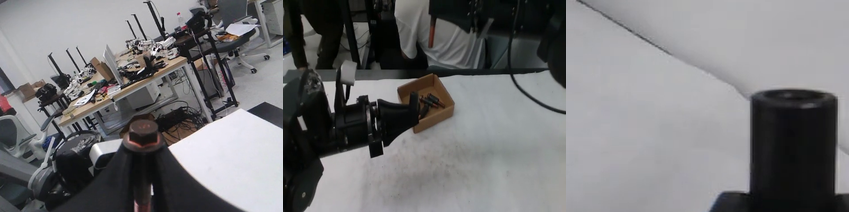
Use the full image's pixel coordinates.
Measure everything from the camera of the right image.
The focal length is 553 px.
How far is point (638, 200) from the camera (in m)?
0.486
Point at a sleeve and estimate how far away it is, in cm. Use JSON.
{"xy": [794, 158], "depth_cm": 10.6}
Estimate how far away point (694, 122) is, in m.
0.658
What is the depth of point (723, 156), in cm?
62.2
